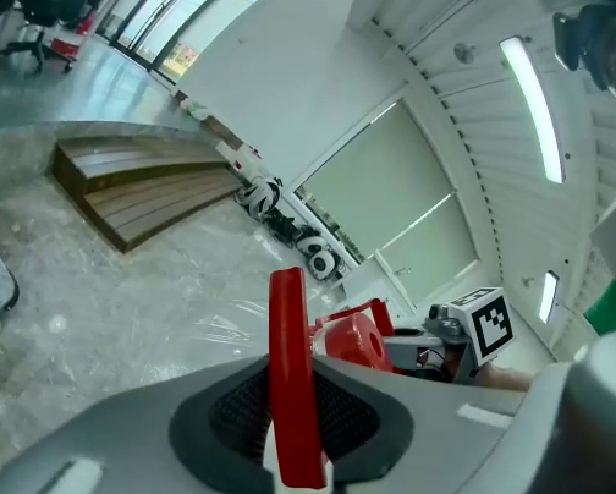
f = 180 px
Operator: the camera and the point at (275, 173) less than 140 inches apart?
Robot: yes
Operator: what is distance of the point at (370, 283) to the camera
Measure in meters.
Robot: 2.072 meters
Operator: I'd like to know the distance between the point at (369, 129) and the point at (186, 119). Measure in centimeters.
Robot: 233.6 centimeters
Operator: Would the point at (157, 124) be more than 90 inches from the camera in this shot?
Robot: no
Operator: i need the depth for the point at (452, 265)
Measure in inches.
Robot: 129.6 inches
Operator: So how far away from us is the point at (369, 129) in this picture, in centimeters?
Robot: 236.7 centimeters
